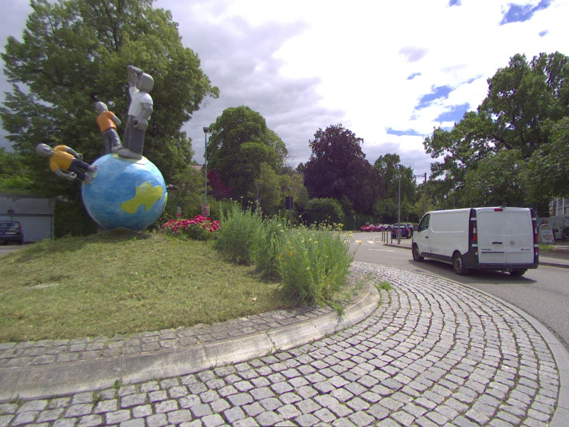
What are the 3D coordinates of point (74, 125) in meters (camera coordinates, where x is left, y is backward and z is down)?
(15.24, -25.61, -6.15)

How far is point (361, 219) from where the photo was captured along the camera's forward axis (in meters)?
73.0

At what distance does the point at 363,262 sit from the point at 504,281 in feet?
14.4

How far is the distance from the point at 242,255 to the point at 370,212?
73.3m

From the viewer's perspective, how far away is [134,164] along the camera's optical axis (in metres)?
7.82

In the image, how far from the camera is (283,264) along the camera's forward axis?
17.5 ft

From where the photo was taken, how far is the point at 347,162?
7135 cm

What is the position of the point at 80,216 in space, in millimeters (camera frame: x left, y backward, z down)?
(14635, -25326, 175)

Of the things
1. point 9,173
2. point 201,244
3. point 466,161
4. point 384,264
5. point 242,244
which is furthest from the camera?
point 9,173

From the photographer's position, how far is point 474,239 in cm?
927

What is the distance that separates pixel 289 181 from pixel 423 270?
34.1 m

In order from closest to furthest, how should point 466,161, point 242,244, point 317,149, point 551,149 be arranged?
point 242,244, point 551,149, point 466,161, point 317,149

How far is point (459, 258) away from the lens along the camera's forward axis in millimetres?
10029

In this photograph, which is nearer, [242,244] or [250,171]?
[242,244]

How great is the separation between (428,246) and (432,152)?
1150 inches

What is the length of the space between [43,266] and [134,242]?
167cm

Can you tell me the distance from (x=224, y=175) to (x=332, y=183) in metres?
28.7

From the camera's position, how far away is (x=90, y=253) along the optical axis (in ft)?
21.1

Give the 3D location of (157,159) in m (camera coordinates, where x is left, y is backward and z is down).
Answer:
(10.08, -27.83, -4.09)

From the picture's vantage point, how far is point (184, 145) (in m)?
31.6

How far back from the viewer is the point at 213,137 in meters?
45.1

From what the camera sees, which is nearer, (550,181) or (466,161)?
(550,181)

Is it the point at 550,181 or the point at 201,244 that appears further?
the point at 550,181
